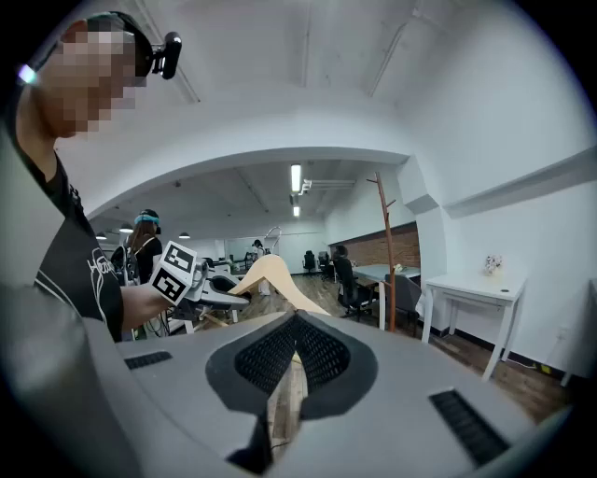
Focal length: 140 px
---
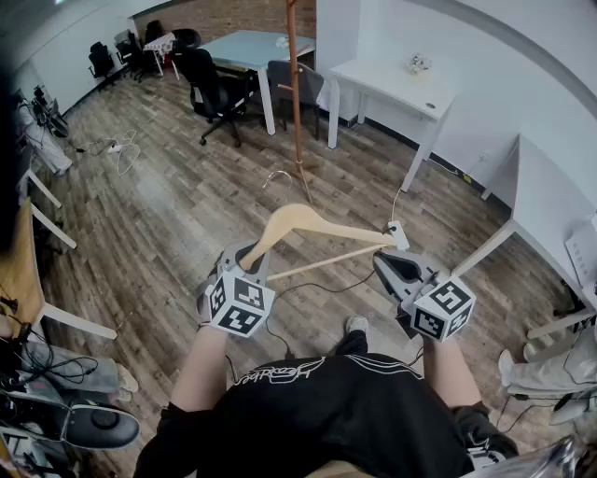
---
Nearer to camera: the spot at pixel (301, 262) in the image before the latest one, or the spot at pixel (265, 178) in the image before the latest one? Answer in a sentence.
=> The spot at pixel (265, 178) in the image before the latest one is the nearer one.
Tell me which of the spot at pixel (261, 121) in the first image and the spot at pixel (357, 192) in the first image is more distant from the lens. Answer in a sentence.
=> It's the spot at pixel (357, 192) in the first image.
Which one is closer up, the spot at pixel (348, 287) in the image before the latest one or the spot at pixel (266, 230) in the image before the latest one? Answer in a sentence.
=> The closer one is the spot at pixel (348, 287) in the image before the latest one.
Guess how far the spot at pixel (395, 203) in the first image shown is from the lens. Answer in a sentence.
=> It's roughly 1.92 m from the lens.
